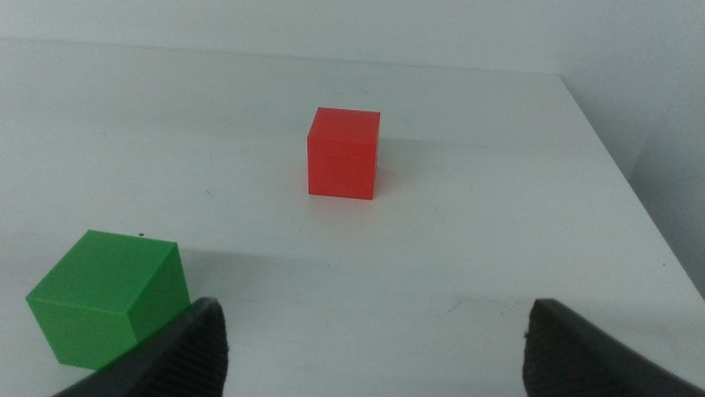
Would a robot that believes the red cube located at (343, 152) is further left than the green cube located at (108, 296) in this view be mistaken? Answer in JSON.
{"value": "yes"}

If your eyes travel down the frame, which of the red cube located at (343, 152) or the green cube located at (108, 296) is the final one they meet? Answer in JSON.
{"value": "the green cube"}

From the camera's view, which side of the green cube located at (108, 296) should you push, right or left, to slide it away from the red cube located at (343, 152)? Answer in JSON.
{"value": "right"}

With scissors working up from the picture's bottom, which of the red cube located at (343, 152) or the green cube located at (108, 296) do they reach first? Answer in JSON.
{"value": "the green cube"}

